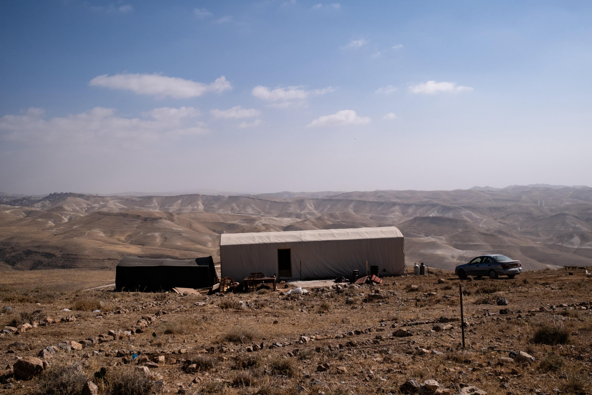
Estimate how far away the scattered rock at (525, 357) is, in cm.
655.5
